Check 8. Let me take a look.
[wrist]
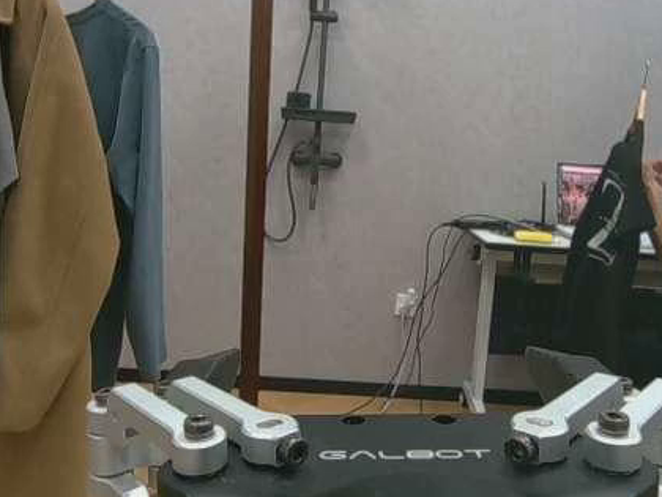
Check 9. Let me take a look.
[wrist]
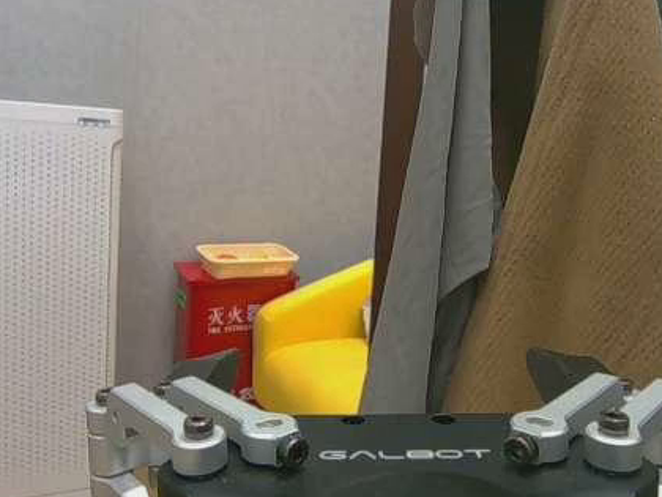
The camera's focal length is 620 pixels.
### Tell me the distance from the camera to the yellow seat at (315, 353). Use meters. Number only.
1.89

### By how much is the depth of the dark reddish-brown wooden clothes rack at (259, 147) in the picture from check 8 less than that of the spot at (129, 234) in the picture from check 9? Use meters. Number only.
0.46

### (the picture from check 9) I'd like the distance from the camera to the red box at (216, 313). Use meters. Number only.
1.96

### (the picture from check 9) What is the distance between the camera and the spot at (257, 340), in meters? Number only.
1.98

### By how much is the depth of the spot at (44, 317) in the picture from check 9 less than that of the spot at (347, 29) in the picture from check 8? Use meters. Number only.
0.78

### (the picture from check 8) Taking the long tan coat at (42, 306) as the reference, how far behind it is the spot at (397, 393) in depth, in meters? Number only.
1.63

